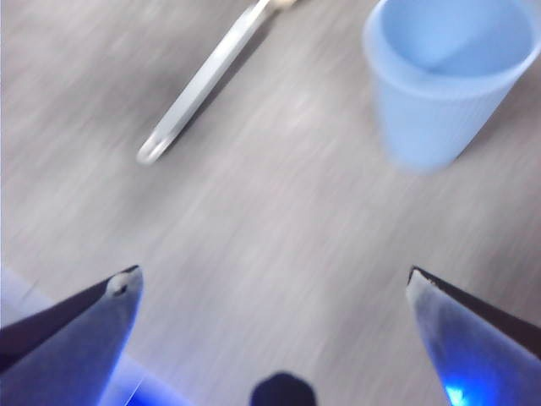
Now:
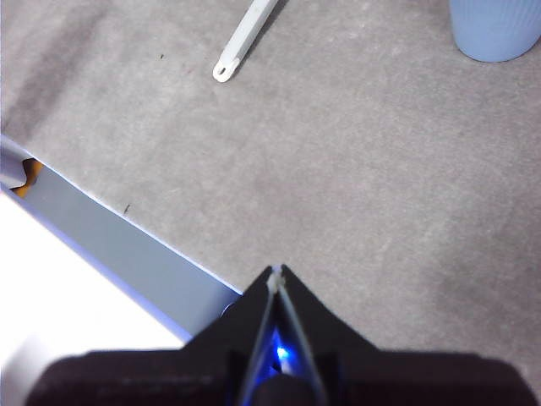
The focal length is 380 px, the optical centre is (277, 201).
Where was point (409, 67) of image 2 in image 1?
[342, 165]
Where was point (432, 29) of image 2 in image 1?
[364, 130]
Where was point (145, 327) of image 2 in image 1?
out of view
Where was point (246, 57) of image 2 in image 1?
[180, 135]
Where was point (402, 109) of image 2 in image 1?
[335, 207]
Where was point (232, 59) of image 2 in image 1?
[167, 134]
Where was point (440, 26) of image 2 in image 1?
[371, 128]
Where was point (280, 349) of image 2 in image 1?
out of view
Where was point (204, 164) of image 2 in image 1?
[124, 249]
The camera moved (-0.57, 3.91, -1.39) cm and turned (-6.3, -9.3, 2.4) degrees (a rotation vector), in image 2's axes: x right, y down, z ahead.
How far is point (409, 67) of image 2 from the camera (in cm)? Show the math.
Same point in image 1: (342, 165)
Lens distortion: small
Corrected for the turn = (342, 165) rotated by (6.3, 9.3, -2.4) degrees = (407, 115)
Disparity in y = 115 - 67 = 48 px
Pixels from centre = 115 - 201 = -86 px
Depth = (focal length * move down - pixels from centre * move ahead) / disparity = (380 * 3.91 - (-86) * (-1.39)) / 48 = (1485.8 - 119.54) / 48 = 1366.26 / 48 = 28.5 cm
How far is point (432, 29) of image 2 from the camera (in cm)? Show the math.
Same point in image 1: (364, 130)
Lens distortion: small
Corrected for the turn = (364, 130) rotated by (6.3, 9.3, -2.4) degrees = (431, 75)
Disparity in y = 75 - 29 = 46 px
Pixels from centre = 75 - 201 = -126 px
Depth = (focal length * move down - pixels from centre * move ahead) / disparity = (380 * 3.91 - (-126) * (-1.39)) / 46 = (1485.8 - 175.14) / 46 = 1310.66 / 46 = 28.5 cm
